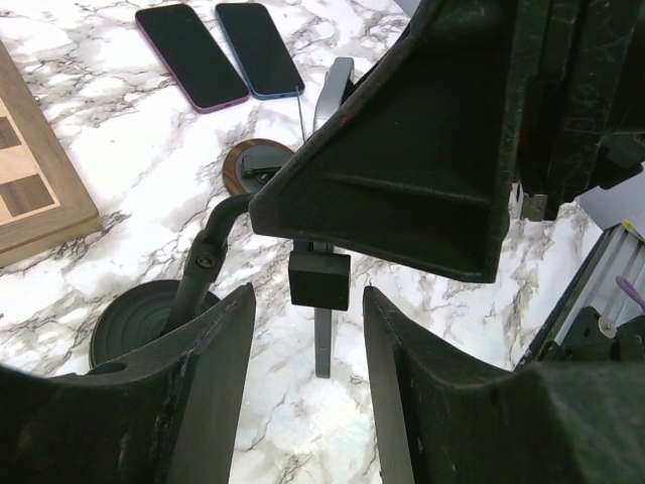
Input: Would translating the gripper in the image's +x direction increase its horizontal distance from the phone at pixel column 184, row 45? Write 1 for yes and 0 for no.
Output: 1
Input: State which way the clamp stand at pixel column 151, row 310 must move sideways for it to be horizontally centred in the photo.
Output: right
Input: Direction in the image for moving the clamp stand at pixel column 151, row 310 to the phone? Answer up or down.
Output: up
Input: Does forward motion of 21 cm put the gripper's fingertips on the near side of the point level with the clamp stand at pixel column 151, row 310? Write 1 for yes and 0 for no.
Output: 0
